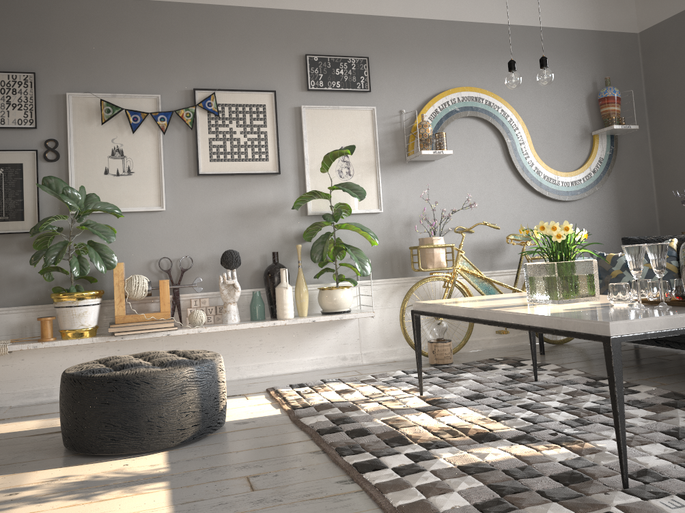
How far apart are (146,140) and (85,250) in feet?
2.70

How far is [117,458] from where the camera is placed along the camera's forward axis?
253 cm

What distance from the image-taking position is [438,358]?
4.10 metres

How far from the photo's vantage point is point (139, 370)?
2569 millimetres

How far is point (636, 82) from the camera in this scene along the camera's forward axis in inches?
208

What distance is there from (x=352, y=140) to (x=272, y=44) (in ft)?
2.96

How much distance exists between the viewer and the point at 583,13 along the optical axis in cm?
514

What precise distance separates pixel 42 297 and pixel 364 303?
7.02 ft

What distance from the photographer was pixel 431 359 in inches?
163

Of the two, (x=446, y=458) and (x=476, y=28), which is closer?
(x=446, y=458)

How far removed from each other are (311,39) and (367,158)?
3.22ft

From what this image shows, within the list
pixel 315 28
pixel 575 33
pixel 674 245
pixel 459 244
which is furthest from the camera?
pixel 575 33

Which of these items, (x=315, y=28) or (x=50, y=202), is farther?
(x=315, y=28)

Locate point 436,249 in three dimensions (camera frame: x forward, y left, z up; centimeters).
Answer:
(436, -68, 5)

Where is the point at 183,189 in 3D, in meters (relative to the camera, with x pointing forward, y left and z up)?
(4.09, 1.08, 0.46)

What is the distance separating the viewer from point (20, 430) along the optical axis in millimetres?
3102

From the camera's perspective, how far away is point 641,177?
207 inches

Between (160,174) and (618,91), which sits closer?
(160,174)

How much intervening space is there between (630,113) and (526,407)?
11.6ft

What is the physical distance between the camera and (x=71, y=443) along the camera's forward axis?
2.59 meters

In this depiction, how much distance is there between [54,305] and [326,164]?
1.93m

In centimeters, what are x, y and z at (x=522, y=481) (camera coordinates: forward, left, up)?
(192, -56, -70)

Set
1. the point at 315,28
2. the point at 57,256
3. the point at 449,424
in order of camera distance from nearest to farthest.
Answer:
the point at 449,424 → the point at 57,256 → the point at 315,28
